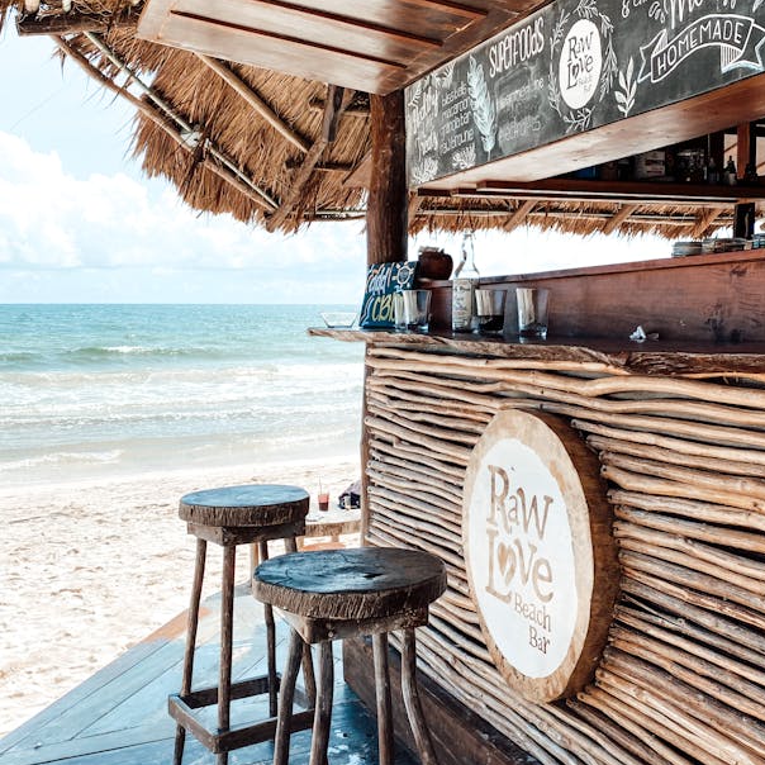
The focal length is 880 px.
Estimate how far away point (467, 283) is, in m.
3.10
